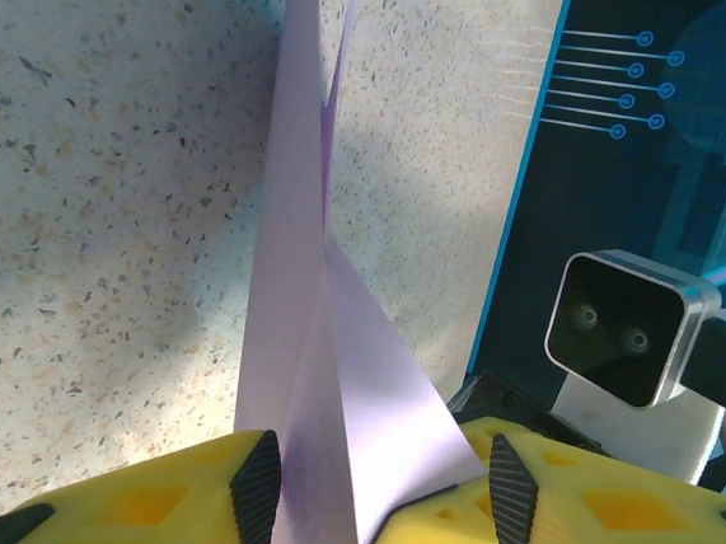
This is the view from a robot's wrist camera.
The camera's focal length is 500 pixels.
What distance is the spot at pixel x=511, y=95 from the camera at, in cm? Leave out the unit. 45.6
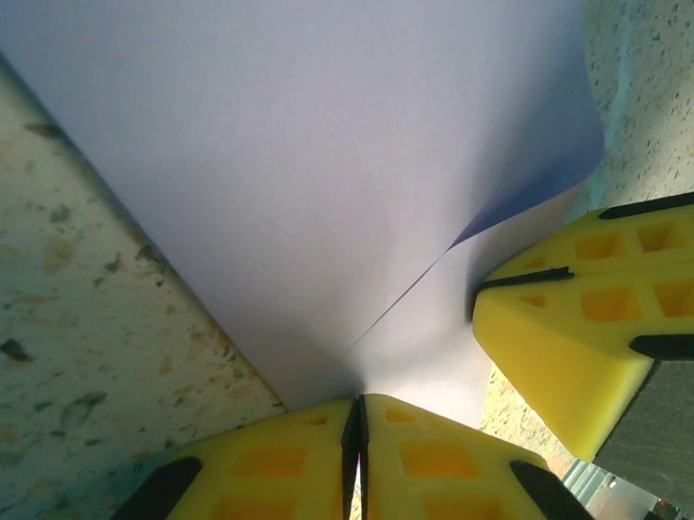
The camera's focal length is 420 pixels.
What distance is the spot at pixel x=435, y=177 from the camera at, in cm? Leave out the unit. 8.4
